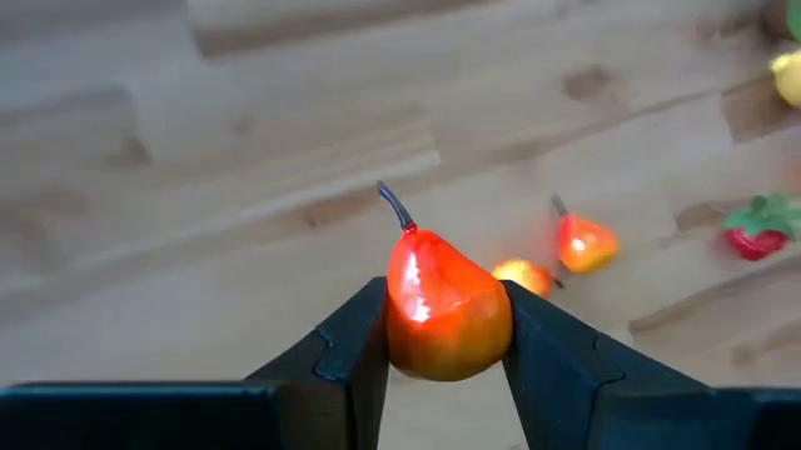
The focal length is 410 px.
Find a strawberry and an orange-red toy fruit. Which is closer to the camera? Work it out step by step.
Strawberry: at (760, 235), depth ≈ 25.1 cm
Orange-red toy fruit: at (448, 311), depth ≈ 8.4 cm
Comparison: 8.4 < 25.1
Answer: orange-red toy fruit
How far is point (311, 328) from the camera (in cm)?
22.3
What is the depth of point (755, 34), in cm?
28.7
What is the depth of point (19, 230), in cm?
19.7
